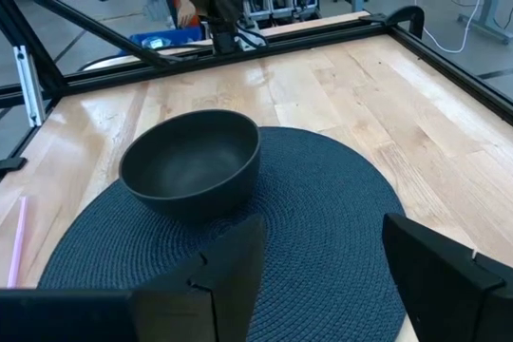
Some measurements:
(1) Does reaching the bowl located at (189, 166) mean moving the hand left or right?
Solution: left
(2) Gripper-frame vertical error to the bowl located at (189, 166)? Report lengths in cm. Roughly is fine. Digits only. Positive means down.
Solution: 7
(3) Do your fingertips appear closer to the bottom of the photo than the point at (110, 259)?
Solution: No
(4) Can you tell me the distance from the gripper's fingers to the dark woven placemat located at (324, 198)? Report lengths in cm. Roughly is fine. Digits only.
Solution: 24
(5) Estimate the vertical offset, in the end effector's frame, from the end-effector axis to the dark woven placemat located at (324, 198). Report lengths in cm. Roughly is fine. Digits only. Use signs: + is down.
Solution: 9
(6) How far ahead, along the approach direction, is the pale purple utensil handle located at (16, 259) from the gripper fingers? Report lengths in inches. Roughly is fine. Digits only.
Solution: 7
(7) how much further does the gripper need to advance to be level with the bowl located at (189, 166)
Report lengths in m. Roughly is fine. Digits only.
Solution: 0.27
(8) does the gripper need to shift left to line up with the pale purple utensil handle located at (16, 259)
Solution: Yes
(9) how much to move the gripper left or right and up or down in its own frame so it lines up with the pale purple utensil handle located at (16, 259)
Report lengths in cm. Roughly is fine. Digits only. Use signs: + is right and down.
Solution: -32, 15
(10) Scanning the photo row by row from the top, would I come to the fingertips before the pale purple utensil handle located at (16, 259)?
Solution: Yes
